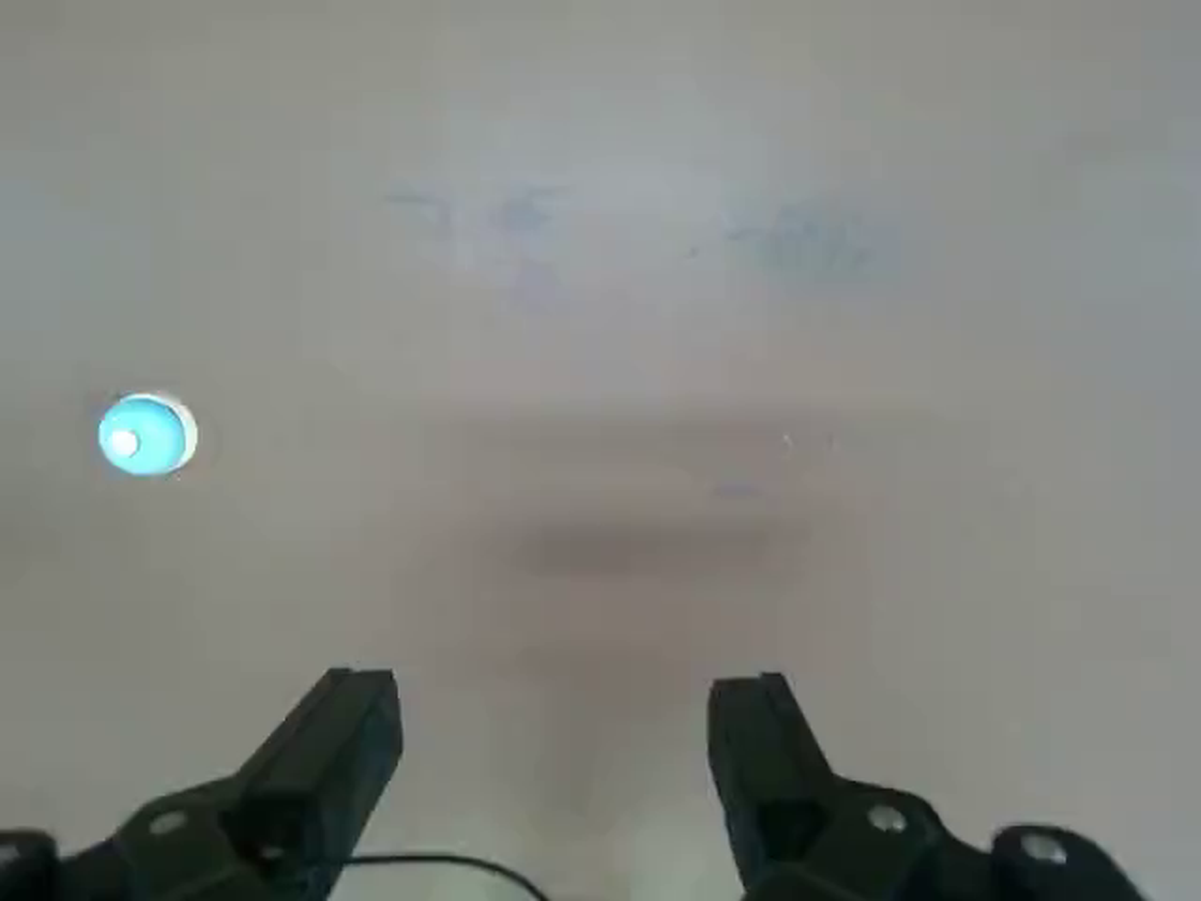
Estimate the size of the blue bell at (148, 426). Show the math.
Physical span ≈ 6.2 cm
Endpoints: (148, 393), (148, 475)
Apparent span = 475 - 393 = 82 px
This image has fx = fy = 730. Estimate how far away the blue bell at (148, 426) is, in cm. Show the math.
Distance = focal length * physical span / apparent span = 730 * 6.2 / 82 = 55.2 cm
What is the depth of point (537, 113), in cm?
50.9
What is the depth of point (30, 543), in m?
0.58
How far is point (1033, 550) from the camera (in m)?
0.59
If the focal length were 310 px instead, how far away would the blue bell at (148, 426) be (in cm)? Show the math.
Distance = focal length * physical span / apparent span = 310 * 6.2 / 82 = 23.4 cm
